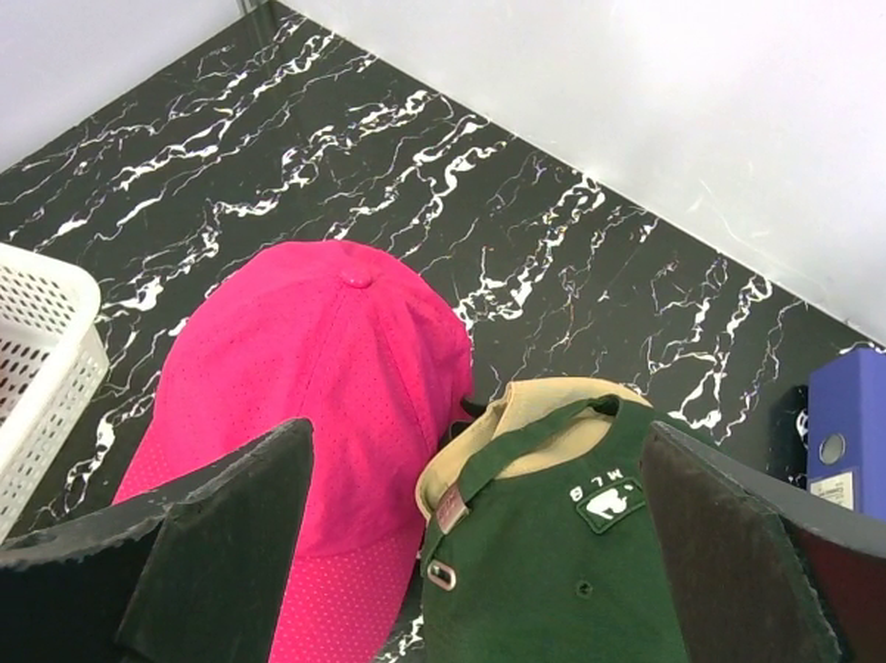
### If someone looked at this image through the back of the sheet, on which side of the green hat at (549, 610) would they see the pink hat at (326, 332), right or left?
right

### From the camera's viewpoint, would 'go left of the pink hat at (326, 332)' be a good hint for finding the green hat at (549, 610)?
no

